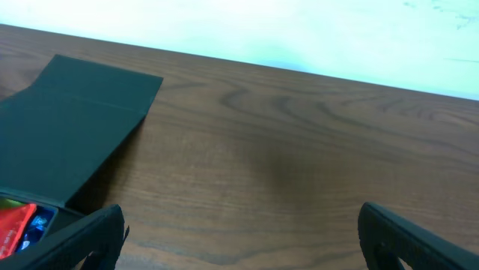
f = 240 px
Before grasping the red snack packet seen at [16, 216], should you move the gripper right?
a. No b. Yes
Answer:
a. No
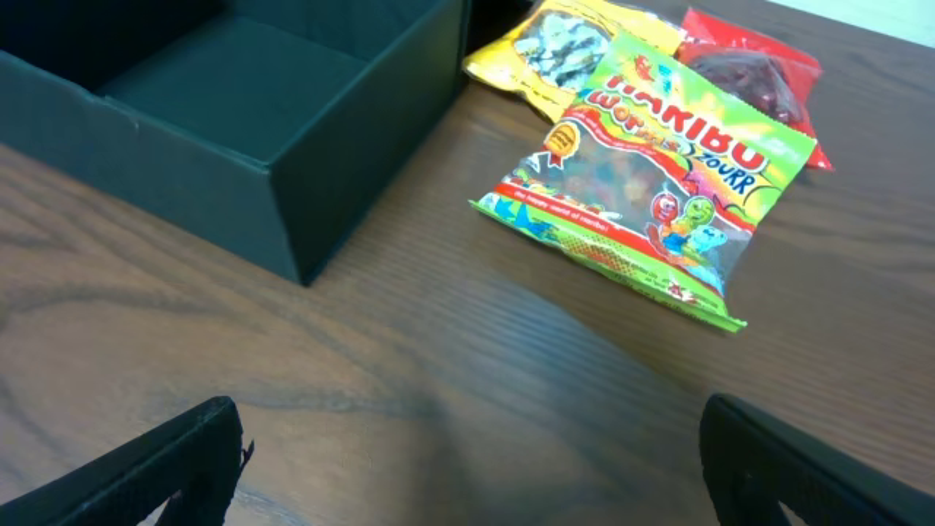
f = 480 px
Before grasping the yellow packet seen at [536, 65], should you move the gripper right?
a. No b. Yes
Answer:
b. Yes
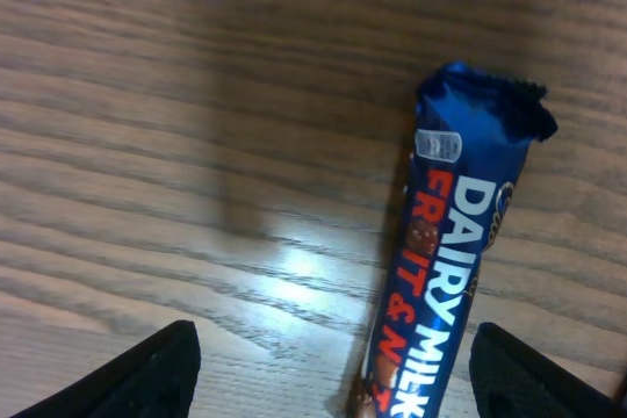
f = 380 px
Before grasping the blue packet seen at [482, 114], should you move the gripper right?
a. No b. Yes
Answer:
b. Yes
